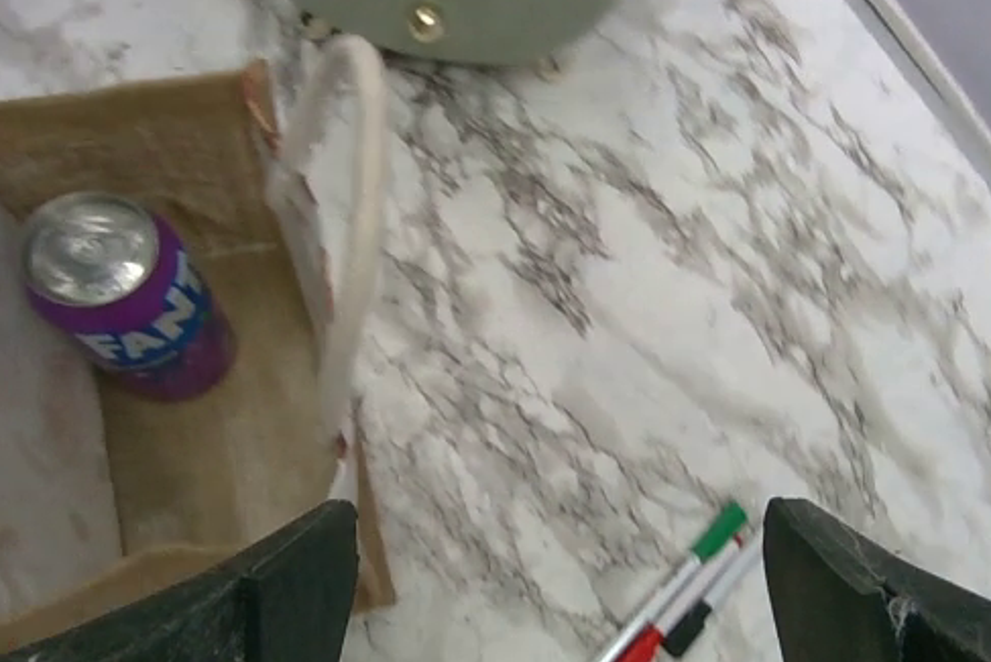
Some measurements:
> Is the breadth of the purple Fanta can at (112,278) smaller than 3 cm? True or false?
false
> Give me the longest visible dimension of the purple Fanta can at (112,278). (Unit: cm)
11.8 cm
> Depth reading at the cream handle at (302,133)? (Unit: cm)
31.2 cm
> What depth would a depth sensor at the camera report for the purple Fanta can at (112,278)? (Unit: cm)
33.1 cm
